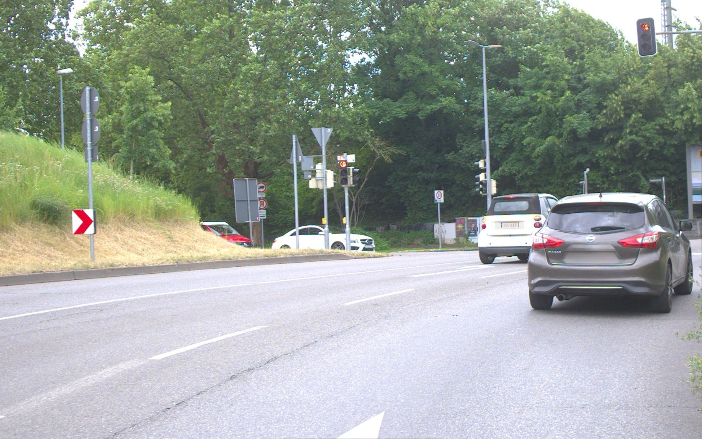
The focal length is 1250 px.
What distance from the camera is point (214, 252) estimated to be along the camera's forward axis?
3283cm

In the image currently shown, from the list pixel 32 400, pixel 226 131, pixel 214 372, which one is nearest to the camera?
pixel 32 400

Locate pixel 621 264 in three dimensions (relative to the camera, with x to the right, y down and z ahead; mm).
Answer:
(3272, 592, 15023)

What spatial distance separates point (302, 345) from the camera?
1283cm

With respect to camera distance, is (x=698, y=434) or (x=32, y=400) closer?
(x=698, y=434)

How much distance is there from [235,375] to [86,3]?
156ft

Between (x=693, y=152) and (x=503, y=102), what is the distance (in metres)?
9.49

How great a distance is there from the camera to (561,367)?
37.5ft

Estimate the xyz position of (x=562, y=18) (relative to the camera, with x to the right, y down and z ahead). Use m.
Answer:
(11.37, -10.41, 66.73)

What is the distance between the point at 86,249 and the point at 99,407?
65.3ft

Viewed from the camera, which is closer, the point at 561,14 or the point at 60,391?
the point at 60,391

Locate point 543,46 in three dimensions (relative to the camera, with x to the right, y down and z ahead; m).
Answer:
(9.91, -8.50, 63.67)

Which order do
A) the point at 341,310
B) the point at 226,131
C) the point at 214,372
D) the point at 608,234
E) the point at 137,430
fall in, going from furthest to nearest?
the point at 226,131 → the point at 341,310 → the point at 608,234 → the point at 214,372 → the point at 137,430

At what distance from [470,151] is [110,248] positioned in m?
45.0

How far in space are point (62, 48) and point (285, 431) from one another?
50561 mm

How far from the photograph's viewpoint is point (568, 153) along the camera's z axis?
5980cm

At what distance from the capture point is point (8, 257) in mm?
25298

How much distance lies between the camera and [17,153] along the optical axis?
3093 cm

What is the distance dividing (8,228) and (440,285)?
10.5 metres

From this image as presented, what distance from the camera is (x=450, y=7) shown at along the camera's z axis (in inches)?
2588

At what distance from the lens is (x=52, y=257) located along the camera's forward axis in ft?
88.1

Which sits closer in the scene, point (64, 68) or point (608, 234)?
point (608, 234)

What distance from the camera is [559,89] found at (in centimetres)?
6169
